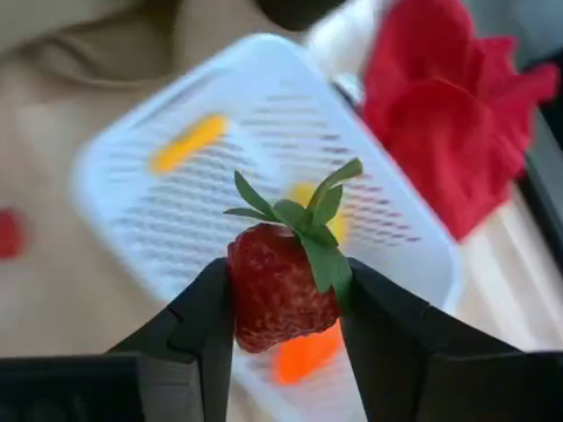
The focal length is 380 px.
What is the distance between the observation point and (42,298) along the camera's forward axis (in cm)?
20.4

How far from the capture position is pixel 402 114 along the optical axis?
1.216ft

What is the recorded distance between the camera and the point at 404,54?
400mm

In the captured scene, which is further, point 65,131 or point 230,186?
point 230,186

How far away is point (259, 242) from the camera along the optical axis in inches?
3.91

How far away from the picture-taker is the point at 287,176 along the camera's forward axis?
0.287 metres

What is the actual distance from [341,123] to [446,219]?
17.5 cm

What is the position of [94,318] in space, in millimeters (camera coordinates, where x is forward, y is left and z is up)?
(215, 109, -62)

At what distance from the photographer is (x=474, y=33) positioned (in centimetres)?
41.5

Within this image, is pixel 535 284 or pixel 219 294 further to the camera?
pixel 535 284

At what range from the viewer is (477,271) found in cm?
39.0

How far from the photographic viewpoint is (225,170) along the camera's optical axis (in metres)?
0.273

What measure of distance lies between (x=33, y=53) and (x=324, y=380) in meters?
0.286

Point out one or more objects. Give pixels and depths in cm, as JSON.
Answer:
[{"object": "green leaf cap", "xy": [310, 217], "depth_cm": 10.8}, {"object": "tupperware", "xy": [238, 82], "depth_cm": 24.0}, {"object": "red toy strawberry", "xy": [283, 287], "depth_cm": 9.2}, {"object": "orange carrot", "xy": [188, 144], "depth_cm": 25.5}]

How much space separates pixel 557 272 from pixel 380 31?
345mm

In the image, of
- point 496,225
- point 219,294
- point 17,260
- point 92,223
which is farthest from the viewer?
point 496,225

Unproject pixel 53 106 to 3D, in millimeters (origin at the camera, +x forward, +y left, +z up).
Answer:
(228, 143, 66)

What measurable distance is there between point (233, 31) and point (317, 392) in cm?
28.6
